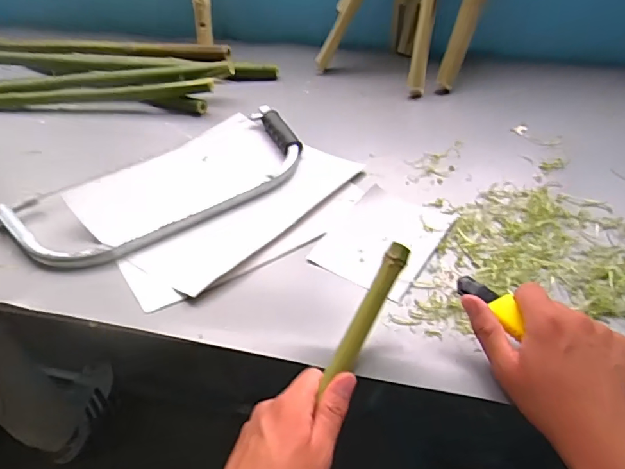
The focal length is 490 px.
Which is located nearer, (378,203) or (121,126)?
(378,203)

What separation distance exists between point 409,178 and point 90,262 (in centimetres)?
37.8

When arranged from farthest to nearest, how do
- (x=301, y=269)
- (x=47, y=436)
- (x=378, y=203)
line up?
1. (x=47, y=436)
2. (x=378, y=203)
3. (x=301, y=269)

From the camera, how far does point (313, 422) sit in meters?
0.364

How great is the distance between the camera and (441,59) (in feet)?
2.526

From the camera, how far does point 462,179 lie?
23.55 inches

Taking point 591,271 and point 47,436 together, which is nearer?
point 591,271

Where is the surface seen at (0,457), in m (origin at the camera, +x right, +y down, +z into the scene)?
(-0.723, 0.522, 1.177)

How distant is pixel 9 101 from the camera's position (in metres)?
0.834

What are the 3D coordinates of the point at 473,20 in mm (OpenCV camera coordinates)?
(245, -322, 739)

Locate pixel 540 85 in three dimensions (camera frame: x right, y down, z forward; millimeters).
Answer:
(382, -248, 802)

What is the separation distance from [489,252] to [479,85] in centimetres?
43.8

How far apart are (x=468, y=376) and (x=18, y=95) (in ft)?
2.681

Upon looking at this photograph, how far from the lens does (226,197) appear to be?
589 millimetres

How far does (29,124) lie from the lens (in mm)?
788

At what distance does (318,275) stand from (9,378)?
2.910 feet

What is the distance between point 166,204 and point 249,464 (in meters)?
0.341

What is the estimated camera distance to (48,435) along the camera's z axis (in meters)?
1.188

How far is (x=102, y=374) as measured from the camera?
1.289 m

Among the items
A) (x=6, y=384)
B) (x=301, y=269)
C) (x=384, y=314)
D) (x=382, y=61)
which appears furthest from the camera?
(x=6, y=384)

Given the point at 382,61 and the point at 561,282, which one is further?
the point at 382,61

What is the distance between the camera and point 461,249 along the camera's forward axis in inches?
20.01

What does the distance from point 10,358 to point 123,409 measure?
323mm
